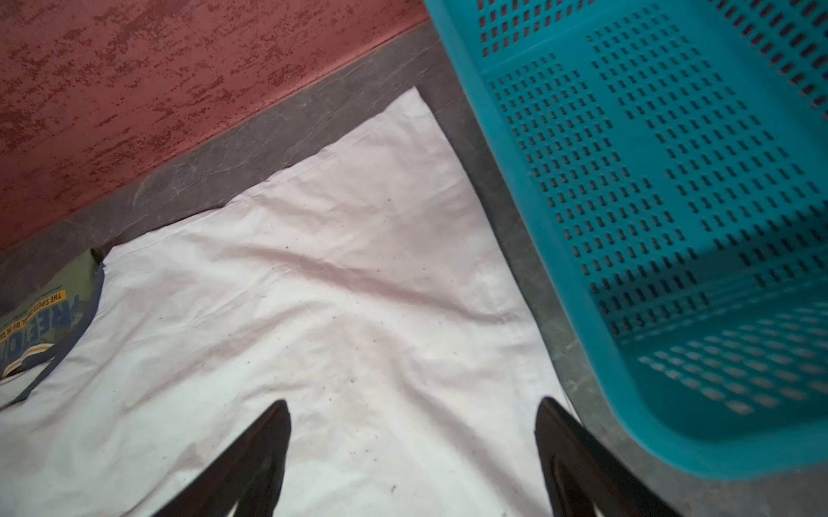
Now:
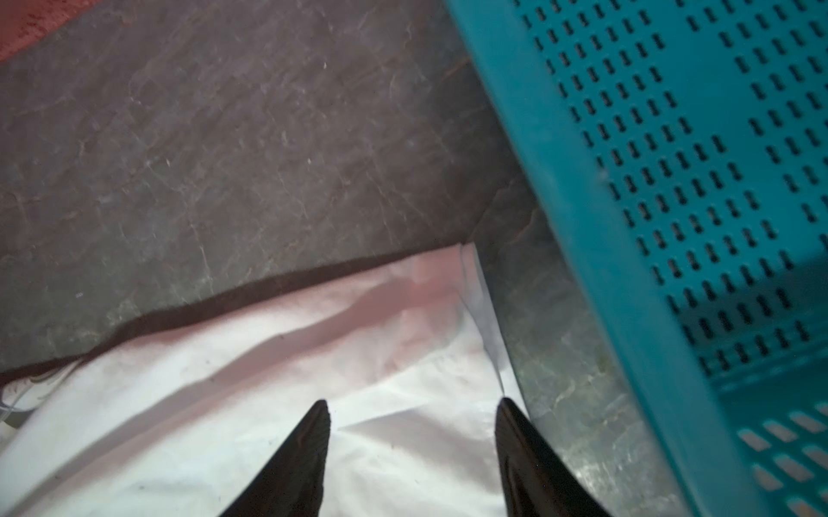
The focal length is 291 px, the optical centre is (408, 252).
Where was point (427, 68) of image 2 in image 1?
[474, 142]
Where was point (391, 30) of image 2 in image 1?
[451, 121]
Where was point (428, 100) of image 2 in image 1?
[475, 160]
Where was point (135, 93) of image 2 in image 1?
[288, 159]
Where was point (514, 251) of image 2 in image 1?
[534, 250]
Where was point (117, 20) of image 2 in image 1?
[280, 118]
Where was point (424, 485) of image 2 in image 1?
[475, 408]
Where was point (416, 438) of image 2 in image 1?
[469, 374]
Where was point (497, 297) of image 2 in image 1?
[523, 280]
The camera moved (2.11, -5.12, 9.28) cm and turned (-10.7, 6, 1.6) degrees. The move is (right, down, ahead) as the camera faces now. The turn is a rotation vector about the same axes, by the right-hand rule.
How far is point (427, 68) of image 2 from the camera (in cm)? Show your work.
In image 1: (474, 142)
Lens distortion: small, but non-square pixels can throw off triangulation
Depth by eye ≈ 18.2 cm
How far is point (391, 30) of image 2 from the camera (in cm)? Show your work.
In image 1: (451, 121)
Lens distortion: small, but non-square pixels can throw off triangulation
Depth by eye ≈ 18.9 cm
